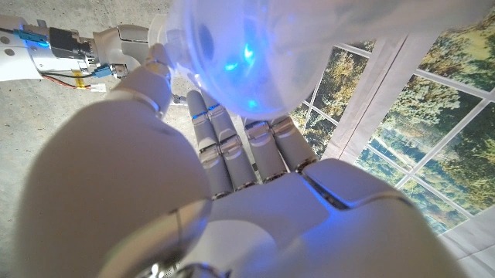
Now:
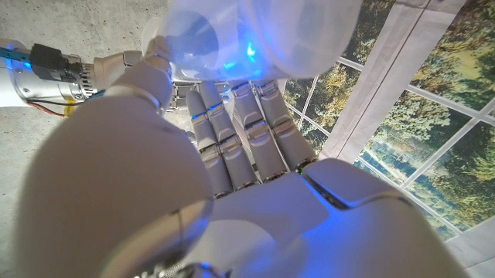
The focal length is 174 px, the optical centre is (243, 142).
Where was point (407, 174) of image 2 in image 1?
[417, 160]
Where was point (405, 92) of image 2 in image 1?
[414, 76]
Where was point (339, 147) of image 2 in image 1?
[348, 136]
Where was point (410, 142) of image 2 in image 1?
[419, 127]
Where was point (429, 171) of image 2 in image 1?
[439, 155]
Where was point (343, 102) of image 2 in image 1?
[351, 90]
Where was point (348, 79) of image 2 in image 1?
[356, 66]
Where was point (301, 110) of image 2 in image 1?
[309, 101]
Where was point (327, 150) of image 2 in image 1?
[335, 139]
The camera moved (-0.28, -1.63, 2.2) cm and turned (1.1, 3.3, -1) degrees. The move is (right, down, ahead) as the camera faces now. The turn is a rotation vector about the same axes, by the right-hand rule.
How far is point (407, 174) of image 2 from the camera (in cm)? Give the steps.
Match in image 1: (417, 160)
Lens distortion: small
With the camera's turn undone = (417, 160) rotated by (-1.1, -3.3, 1) degrees = (398, 165)
Shift in x = 398 - 407 = -9 px, too small to triangulate
Estimated depth ≈ 40.6 cm
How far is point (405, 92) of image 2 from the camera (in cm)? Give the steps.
Match in image 1: (414, 76)
Lens distortion: small, but non-square pixels can throw off triangulation
Estimated depth ≈ 37.3 cm
